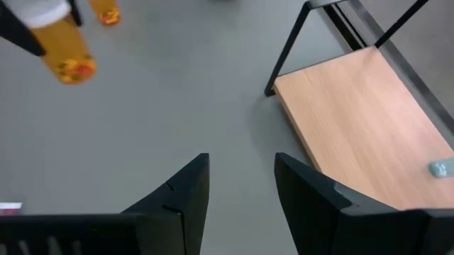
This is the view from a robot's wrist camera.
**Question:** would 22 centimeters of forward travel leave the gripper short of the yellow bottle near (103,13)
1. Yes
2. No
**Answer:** 1. Yes

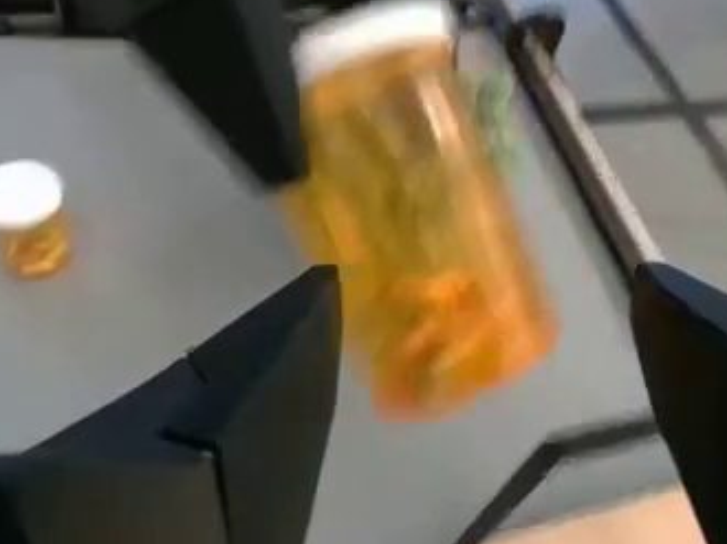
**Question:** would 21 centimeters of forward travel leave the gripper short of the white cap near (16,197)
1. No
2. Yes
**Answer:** 2. Yes

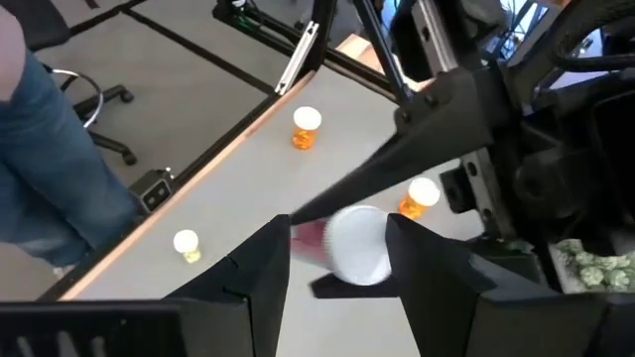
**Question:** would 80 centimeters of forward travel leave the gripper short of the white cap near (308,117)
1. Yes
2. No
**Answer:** 2. No

